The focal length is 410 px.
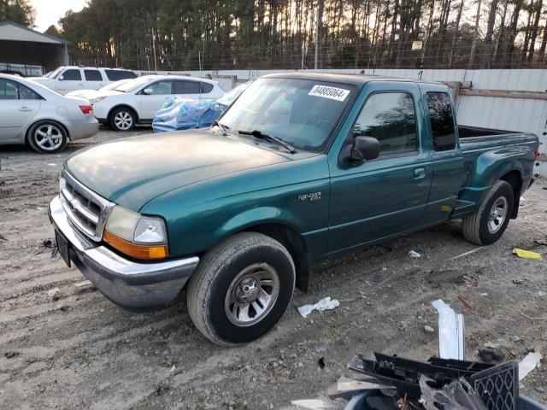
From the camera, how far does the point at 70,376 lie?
2625mm

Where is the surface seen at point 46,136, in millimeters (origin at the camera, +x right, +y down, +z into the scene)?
(-4738, -1437, 8484)

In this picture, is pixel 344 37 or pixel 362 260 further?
pixel 344 37

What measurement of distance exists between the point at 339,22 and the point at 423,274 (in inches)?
983

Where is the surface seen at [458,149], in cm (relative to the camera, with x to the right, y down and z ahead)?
(191, -58, 420)

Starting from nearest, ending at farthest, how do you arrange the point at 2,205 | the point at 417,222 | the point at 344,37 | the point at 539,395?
the point at 539,395
the point at 417,222
the point at 2,205
the point at 344,37

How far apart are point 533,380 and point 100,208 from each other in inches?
125

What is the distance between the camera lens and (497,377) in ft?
5.63

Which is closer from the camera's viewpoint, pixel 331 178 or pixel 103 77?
pixel 331 178

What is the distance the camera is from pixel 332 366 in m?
2.86

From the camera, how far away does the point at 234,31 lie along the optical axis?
37469mm

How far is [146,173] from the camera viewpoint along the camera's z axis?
9.01 feet

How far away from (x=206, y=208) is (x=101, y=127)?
37.4 ft

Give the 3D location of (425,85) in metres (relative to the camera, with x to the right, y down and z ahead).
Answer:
(1.47, -1.15, 3.94)

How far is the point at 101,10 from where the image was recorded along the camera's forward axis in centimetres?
5869

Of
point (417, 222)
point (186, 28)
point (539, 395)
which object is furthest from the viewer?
point (186, 28)

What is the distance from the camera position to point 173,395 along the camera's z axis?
2.53m

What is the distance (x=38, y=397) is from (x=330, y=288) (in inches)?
96.4

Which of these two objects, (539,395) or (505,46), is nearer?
(539,395)

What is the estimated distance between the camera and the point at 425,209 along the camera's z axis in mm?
4008

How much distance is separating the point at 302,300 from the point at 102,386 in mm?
1752

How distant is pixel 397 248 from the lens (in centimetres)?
488

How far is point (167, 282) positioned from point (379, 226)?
1.98 metres
